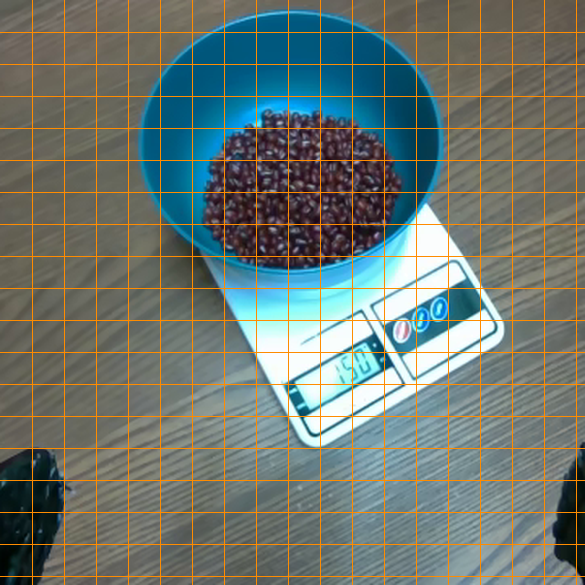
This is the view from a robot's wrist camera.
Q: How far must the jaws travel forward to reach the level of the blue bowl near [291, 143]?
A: Roughly 28.2cm.
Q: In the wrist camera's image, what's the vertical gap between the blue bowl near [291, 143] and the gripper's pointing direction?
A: Around 0.8cm up, I think.
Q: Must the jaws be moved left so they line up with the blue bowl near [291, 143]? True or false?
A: True
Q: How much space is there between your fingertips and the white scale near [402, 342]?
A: My estimate: 25.2cm.
